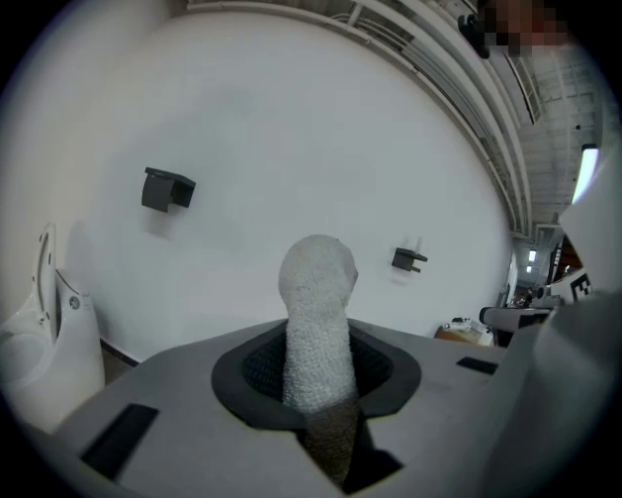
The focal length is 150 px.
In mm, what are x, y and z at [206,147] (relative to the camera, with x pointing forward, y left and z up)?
(478, 443, 429)

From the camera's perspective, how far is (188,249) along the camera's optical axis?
52.0 centimetres

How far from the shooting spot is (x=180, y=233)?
0.503m

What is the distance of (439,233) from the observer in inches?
34.43

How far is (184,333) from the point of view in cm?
53.0

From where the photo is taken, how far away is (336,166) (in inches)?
24.86

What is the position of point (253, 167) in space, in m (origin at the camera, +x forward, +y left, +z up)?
(0.545, 0.236, 0.333)

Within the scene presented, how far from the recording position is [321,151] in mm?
605

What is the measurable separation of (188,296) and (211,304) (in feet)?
0.365

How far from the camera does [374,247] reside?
737mm

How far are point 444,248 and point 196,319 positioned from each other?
1613 millimetres

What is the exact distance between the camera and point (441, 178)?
0.828 m

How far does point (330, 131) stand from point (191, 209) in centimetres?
71.5

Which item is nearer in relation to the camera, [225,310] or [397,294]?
[225,310]

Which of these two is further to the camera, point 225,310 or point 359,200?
point 359,200

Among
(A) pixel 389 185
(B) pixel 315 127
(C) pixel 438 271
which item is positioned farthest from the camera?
(C) pixel 438 271

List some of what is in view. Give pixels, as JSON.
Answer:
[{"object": "white terry cloth", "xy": [317, 321]}]

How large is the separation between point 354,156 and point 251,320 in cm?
91.5
